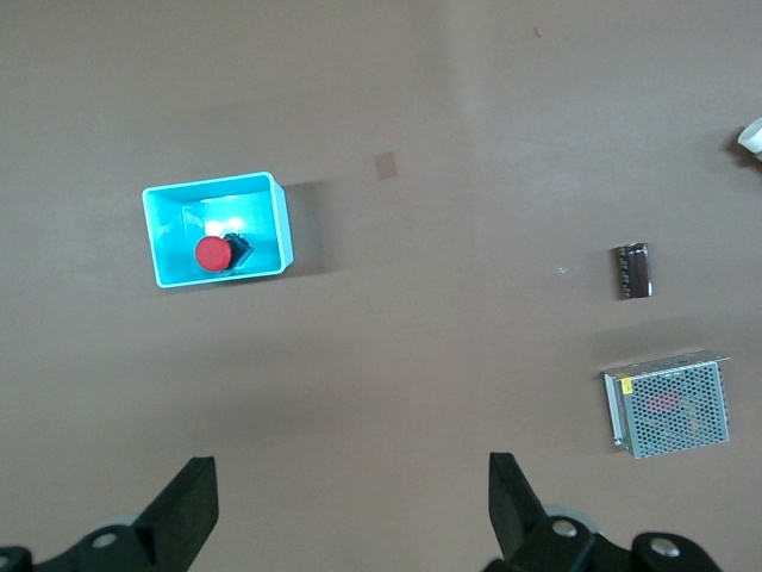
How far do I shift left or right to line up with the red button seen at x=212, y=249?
Left 6.8 inches.
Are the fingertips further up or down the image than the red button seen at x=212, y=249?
Down.
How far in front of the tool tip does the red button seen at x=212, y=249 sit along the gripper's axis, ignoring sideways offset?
13.1 inches.
